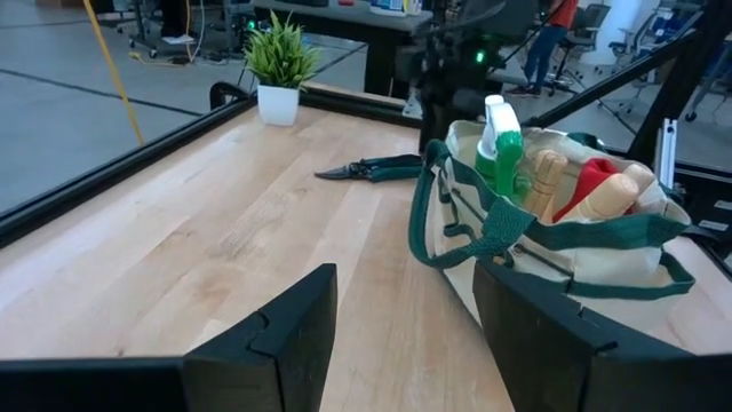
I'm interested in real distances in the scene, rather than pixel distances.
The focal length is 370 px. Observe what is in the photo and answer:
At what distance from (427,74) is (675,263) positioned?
0.995 feet

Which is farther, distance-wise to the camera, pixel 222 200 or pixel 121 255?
pixel 222 200

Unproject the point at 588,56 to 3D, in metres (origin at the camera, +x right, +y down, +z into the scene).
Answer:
(2.655, -1.854, 4.440)

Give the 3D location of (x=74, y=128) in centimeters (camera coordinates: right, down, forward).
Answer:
(-195.0, -53.9, 243.2)

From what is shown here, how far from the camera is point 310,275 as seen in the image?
0.098m

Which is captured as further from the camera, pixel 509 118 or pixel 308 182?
pixel 308 182

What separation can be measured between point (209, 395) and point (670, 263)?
27.7cm

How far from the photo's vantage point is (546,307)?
0.074m

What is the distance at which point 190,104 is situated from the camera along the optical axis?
3067 millimetres

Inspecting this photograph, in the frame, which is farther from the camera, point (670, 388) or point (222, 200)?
point (222, 200)

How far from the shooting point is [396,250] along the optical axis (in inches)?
15.56

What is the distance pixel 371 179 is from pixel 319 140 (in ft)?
0.496

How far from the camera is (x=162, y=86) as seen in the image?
3.353m

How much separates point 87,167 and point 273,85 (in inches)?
80.78

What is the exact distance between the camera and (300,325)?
70 mm

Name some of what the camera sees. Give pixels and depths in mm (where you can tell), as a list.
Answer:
- red glove (589, 181)
- green-white spray bottle (500, 141): 222 mm

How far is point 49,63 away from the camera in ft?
11.195

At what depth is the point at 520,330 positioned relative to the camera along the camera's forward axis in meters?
0.080
